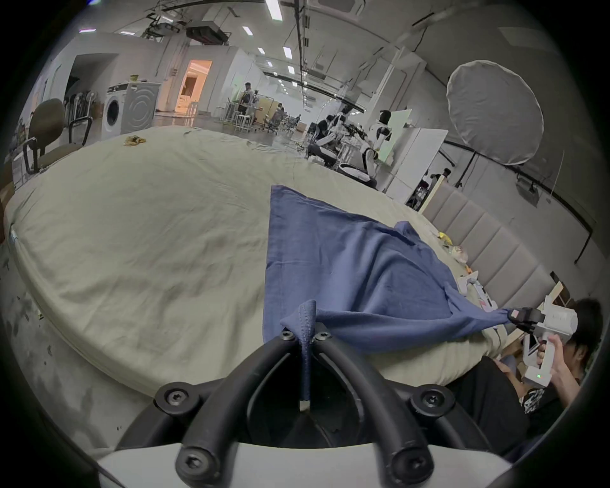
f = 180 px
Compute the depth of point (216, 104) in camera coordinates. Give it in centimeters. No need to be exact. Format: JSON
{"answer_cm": 468}
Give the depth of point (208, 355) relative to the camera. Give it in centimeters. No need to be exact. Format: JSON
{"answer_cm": 13}
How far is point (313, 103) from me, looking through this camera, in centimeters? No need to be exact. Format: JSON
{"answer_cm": 561}
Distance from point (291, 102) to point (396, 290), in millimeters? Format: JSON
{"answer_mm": 7644}
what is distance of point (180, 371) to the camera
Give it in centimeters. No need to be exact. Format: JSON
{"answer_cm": 11}
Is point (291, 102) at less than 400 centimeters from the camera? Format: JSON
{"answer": false}
